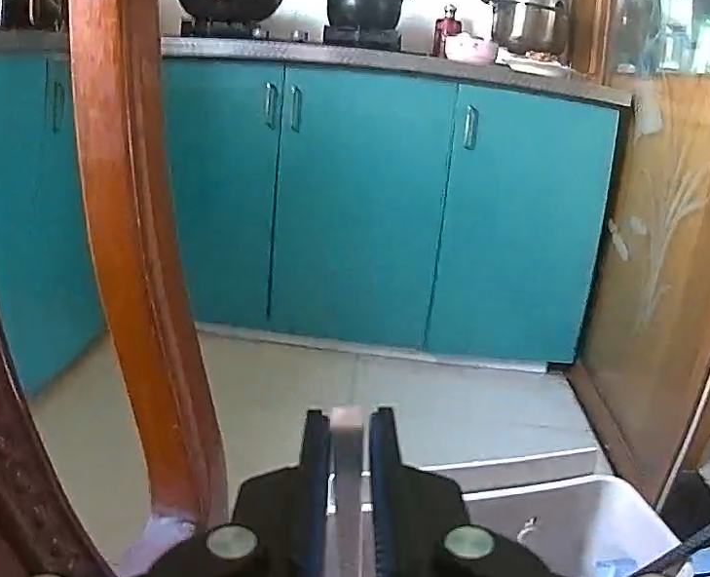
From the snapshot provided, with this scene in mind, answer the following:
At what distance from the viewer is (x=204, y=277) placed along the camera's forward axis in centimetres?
155.3

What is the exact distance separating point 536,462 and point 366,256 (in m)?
1.280

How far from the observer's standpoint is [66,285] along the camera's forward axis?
1251 mm

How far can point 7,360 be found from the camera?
0.155 meters

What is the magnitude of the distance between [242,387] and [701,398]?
0.995m

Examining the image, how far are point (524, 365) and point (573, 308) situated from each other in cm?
21.0

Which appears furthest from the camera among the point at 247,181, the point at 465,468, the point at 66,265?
the point at 247,181

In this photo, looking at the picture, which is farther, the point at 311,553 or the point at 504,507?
the point at 504,507

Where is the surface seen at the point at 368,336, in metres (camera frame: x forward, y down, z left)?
(1.587, 0.128, -0.036)

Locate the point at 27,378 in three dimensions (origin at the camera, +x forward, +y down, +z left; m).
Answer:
(1.114, 0.191, 0.686)

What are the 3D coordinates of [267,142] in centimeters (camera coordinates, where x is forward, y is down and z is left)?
(142.1, -35.5, 21.4)

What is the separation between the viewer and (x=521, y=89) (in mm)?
1339

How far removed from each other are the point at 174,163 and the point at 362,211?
49.2 centimetres

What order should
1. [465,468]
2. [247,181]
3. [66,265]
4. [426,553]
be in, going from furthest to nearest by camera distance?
1. [247,181]
2. [66,265]
3. [465,468]
4. [426,553]

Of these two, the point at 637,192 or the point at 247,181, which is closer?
the point at 637,192

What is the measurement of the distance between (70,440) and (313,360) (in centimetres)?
66.3

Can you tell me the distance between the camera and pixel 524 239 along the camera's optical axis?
4.808 feet

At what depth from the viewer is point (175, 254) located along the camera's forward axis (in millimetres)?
260

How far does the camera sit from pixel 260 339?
5.295ft

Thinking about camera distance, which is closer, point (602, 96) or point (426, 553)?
point (426, 553)

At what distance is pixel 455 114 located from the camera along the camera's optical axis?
1370mm

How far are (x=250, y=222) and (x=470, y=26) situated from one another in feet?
3.074

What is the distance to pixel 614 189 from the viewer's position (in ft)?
4.721
